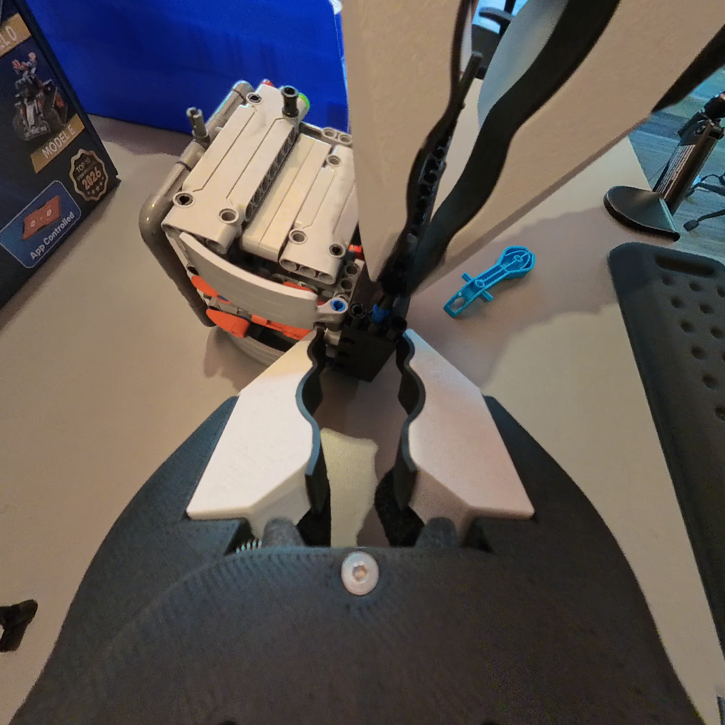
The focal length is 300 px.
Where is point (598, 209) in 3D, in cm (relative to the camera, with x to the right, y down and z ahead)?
(23.4, -15.2, 30.1)

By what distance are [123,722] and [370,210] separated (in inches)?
3.86

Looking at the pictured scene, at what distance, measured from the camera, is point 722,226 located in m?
2.070

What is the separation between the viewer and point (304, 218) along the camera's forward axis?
12.2cm

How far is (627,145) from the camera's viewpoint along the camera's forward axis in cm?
36.4

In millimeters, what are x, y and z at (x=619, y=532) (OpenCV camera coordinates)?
(145, 96, 171)

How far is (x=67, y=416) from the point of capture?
15.8 cm

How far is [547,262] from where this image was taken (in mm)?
259

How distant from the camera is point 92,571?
0.174ft

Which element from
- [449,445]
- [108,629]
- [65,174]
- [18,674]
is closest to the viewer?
[108,629]

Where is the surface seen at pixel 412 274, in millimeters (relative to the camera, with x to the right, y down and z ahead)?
(16, -28, 95)

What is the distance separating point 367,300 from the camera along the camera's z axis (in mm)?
118

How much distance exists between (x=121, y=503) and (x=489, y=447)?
6.66 inches

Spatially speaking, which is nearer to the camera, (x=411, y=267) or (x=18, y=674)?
(x=411, y=267)

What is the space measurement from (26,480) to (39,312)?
97 millimetres

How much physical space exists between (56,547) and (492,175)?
0.218 meters

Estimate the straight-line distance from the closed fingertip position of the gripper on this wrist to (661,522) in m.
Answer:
0.206

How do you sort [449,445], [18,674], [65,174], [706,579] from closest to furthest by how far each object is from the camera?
1. [449,445]
2. [18,674]
3. [706,579]
4. [65,174]

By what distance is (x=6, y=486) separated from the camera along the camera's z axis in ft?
0.465

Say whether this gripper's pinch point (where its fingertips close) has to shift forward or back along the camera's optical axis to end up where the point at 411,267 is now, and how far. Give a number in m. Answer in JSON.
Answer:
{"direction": "back", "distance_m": 0.056}

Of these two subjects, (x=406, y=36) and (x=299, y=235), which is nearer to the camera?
(x=406, y=36)

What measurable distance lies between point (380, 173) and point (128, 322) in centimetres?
18.7

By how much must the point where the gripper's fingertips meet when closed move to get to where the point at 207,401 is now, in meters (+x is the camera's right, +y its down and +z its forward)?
(-0.087, 0.037, 0.020)

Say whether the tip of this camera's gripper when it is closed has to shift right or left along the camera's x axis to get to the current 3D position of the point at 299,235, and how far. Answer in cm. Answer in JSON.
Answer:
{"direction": "left", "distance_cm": 2.5}

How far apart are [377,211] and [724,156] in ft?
12.871

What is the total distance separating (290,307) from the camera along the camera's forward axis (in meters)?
0.112

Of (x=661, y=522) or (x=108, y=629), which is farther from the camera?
(x=661, y=522)
